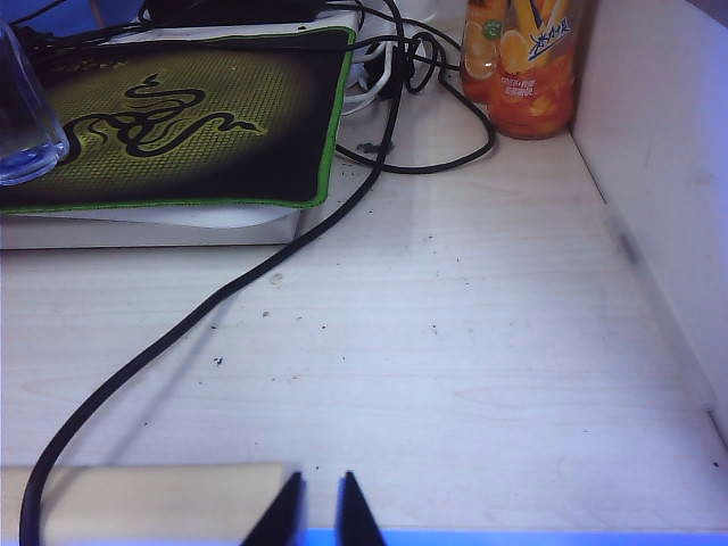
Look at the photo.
Point to the green-edged mouse mat. Don't guess: give "absent" if it isn't shown.
Answer:
(x=181, y=125)
Estimate the true distance between pixel (x=85, y=513) and pixel (x=333, y=320). A rough figure will do.
Answer:
Just about 140 mm.
Is pixel (x=687, y=399) more in the foreground than pixel (x=68, y=133)? Yes or no?
Answer:
yes
